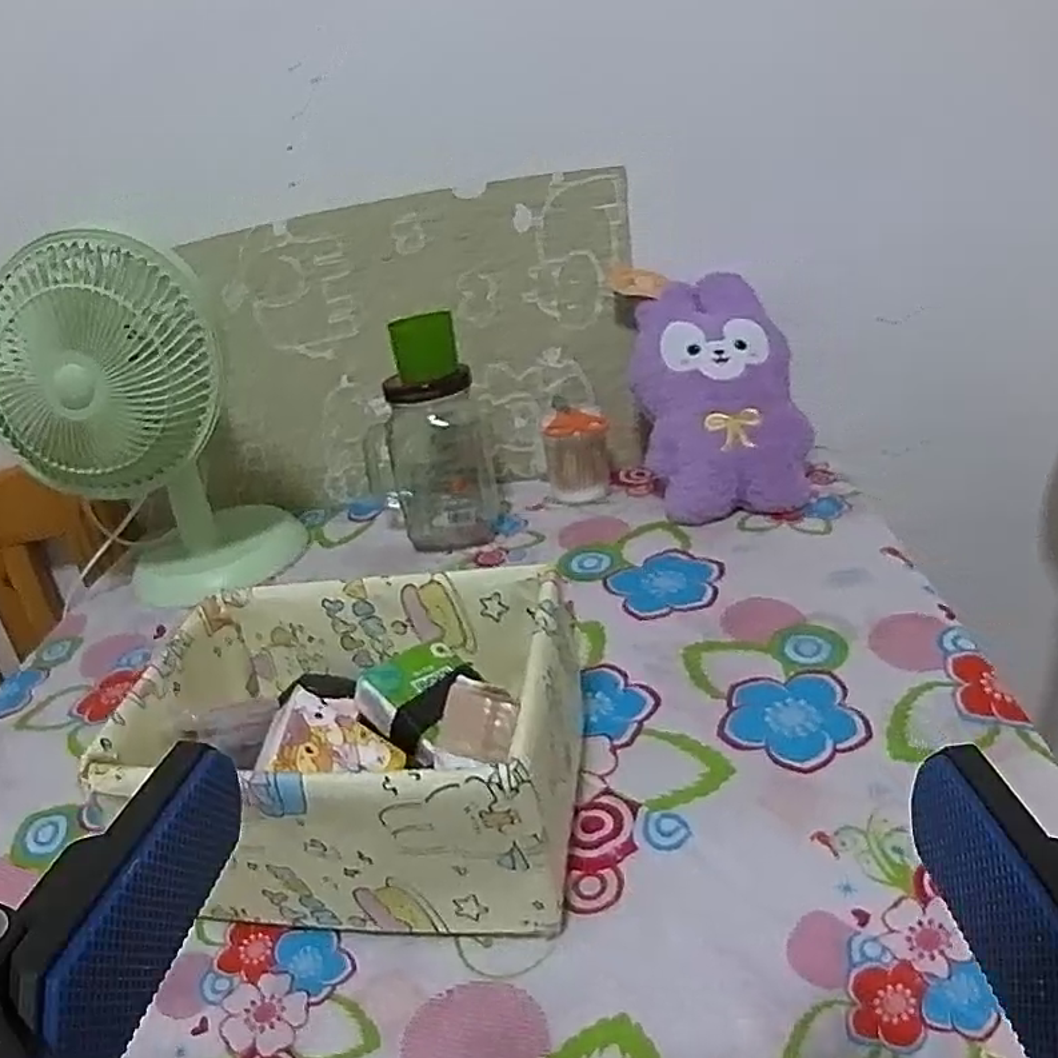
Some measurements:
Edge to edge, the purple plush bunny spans 12cm.
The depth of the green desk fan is 49cm.
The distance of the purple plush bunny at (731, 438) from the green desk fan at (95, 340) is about 48cm.
